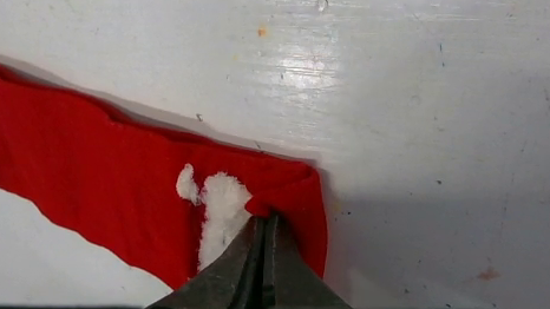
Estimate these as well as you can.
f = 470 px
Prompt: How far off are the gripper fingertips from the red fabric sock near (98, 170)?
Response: approx. 9.0 cm

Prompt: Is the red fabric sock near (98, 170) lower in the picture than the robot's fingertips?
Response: no

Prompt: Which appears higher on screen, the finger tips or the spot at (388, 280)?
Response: the finger tips

